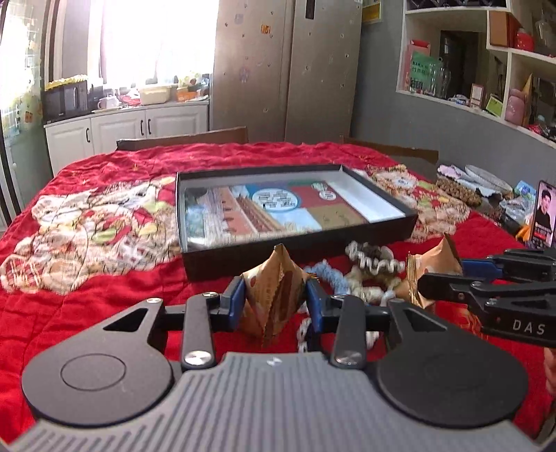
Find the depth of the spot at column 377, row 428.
1.4 in.
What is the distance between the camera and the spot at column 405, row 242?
13.5 in.
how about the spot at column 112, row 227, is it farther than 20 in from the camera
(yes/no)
No.
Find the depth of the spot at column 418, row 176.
23.1 in.
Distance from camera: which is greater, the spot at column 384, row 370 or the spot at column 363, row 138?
The spot at column 363, row 138.
